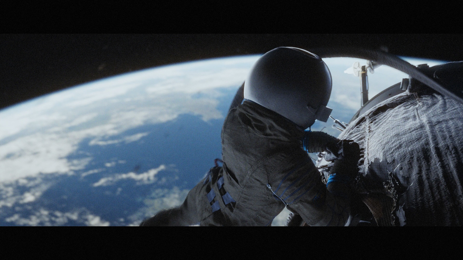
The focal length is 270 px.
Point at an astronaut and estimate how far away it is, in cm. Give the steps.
Location: (273, 152)
Edge pixels: (229, 225), (327, 67)
Span in the image = √((327 - 229)² + (225 - 67)²) = 186 px
Physical span ≈ 67.5 cm
Distance from the camera = focal length × physical span / span in the image = 270 × 67.5 / 186 = 98.0 cm
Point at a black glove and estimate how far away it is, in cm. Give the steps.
Location: (344, 169)
Edge pixels: (336, 193), (353, 141)
Span in the image = √((353 - 336)² + (193 - 141)²) = 55 px
Physical span ≈ 20.8 cm
Distance from the camera = focal length × physical span / span in the image = 270 × 20.8 / 55 = 102.1 cm
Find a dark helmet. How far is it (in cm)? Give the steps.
Location: (291, 84)
Edge pixels: (253, 67), (332, 109)
Span in the image = √((332 - 253)² + (109 - 67)²) = 89 px
Physical span ≈ 32.4 cm
Distance from the camera = focal length × physical span / span in the image = 270 × 32.4 / 89 = 98.3 cm
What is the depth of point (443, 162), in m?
0.923
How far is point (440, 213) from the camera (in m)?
0.853
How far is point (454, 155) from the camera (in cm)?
91.8
